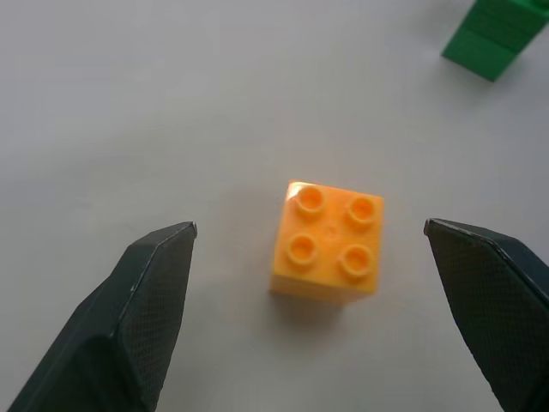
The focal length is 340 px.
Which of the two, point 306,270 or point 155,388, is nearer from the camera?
point 155,388

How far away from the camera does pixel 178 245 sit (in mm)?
86

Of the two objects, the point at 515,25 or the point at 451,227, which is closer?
the point at 451,227

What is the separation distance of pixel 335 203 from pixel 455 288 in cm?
4.0

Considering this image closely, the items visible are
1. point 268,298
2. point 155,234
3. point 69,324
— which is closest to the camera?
point 69,324

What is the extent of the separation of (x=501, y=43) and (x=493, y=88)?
0.02 metres

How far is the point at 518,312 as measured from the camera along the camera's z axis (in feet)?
0.21

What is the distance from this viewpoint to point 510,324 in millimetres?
66

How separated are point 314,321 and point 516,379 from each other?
0.06m

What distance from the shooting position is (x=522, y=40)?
15.0cm

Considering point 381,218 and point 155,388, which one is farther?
point 381,218

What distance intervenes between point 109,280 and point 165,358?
2.3cm

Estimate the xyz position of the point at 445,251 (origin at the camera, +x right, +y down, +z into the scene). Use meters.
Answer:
(0.046, 0.012, 0.090)

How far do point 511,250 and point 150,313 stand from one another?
75 millimetres

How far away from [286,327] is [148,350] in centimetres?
5.9

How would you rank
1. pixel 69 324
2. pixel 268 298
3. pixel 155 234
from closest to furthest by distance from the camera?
1. pixel 69 324
2. pixel 155 234
3. pixel 268 298

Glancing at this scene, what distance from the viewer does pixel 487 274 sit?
7.3cm

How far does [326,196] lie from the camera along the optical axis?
0.10 metres

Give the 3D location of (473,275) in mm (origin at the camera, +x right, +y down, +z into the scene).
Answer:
(46, 16, 78)

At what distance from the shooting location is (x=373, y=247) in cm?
10.0

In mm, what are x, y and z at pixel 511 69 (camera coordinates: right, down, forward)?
(123, -72, 173)

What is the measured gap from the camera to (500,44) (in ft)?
0.51

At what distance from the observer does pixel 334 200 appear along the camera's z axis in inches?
4.11
